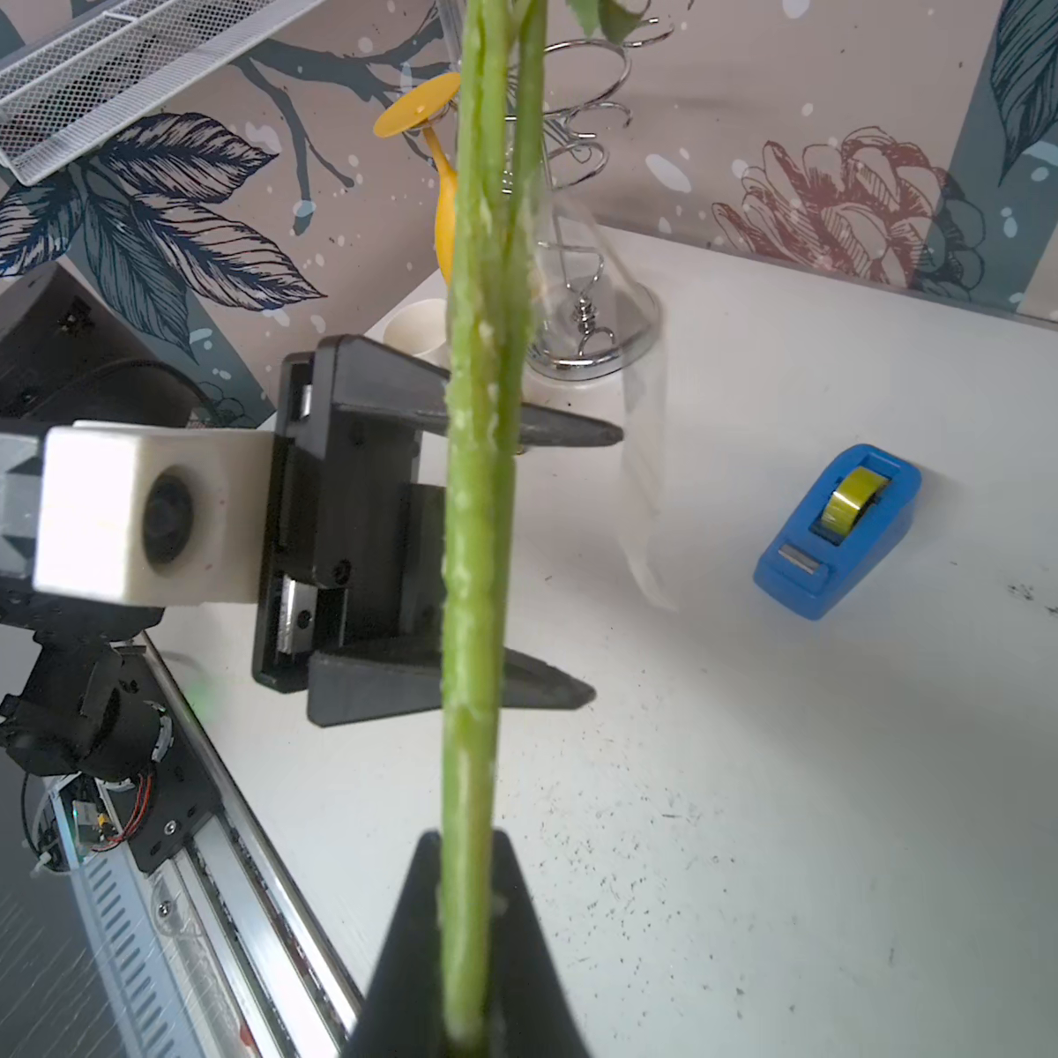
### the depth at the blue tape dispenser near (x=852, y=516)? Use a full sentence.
The blue tape dispenser near (x=852, y=516) appears at a camera distance of 40.1 cm.

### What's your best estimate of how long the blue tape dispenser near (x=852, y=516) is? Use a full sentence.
At its longest, the blue tape dispenser near (x=852, y=516) measures roughly 12.4 cm.

